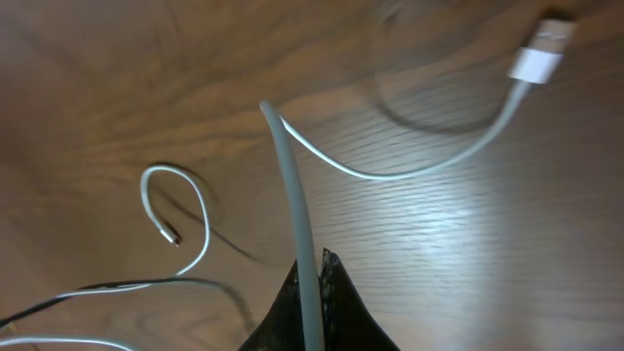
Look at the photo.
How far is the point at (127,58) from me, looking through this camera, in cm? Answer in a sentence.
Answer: The point at (127,58) sits 24.5cm from the camera.
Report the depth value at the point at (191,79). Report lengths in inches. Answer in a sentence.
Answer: The point at (191,79) lies at roughly 9.1in from the camera.
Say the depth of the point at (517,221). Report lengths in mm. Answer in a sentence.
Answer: From the lens, the point at (517,221) is about 183mm away.
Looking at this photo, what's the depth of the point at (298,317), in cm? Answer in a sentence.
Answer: Measured from the camera, the point at (298,317) is 6.1cm away.
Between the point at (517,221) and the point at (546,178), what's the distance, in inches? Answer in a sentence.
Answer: The distance from the point at (517,221) to the point at (546,178) is 1.2in.
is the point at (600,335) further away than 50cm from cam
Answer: no
